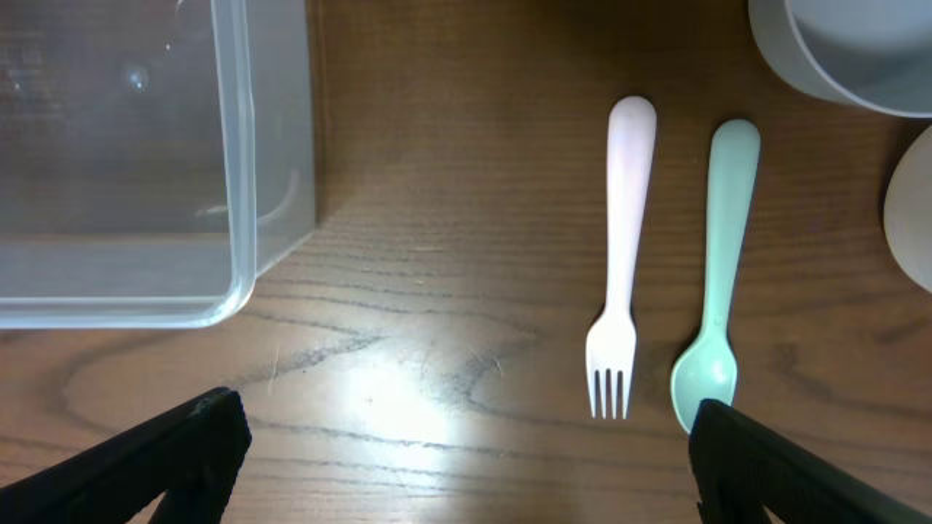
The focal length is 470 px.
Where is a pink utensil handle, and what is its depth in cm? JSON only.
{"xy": [632, 121], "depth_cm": 21.9}
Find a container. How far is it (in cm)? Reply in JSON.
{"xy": [156, 144], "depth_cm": 23.6}
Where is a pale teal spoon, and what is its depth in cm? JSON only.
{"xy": [704, 379], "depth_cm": 24.5}
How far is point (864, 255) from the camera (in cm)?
23.4
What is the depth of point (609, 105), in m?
0.224
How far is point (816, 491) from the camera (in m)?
0.062
